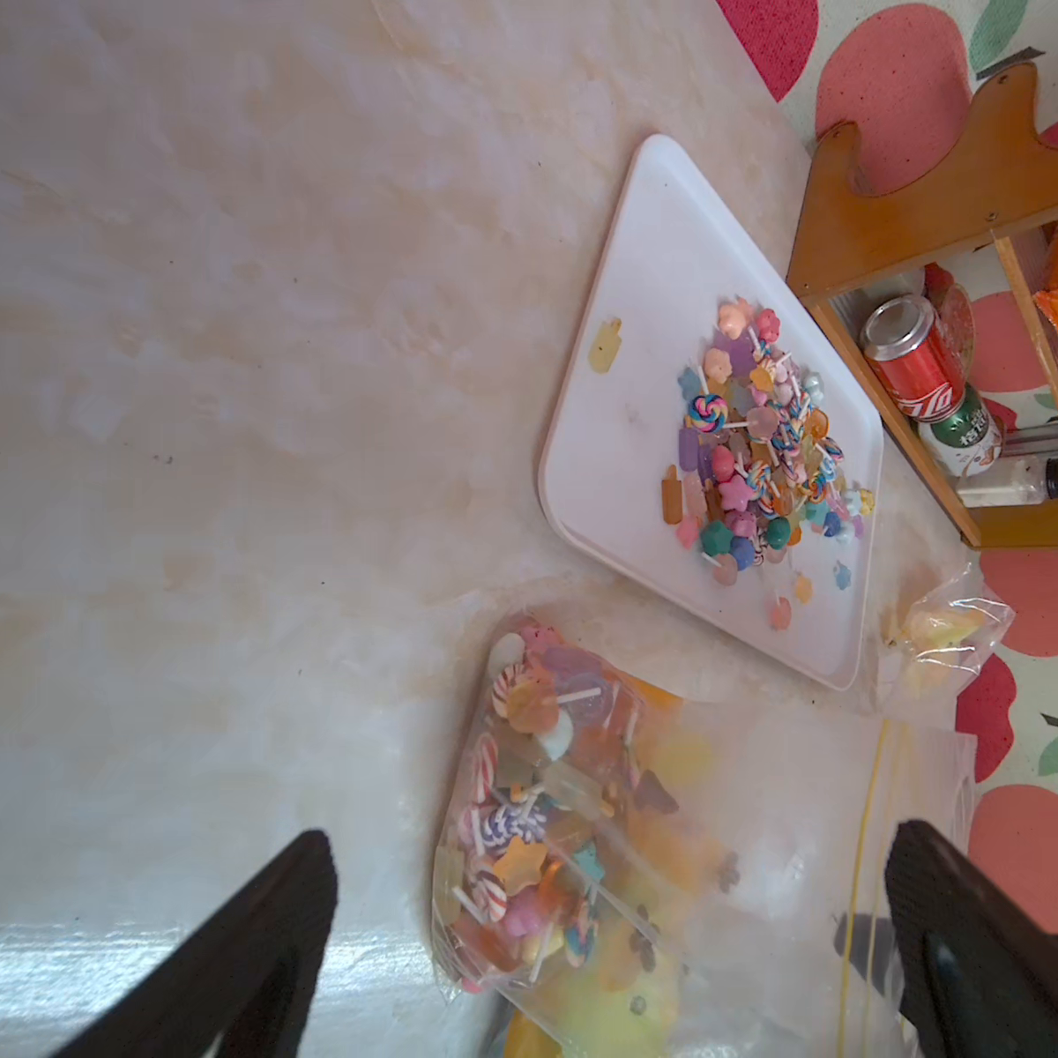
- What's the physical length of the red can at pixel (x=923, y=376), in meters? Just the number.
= 0.122
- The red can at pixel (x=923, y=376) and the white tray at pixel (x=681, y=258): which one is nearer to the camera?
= white tray
